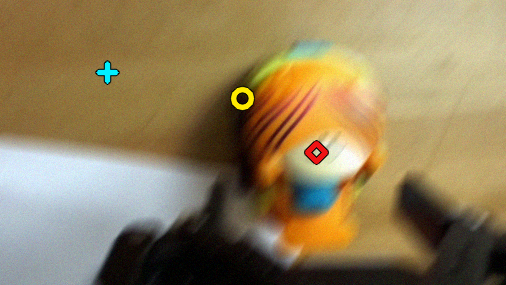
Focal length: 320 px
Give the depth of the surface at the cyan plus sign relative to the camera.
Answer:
196mm
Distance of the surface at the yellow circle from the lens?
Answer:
195mm
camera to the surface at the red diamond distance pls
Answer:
159mm
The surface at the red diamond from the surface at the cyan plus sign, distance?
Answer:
136mm
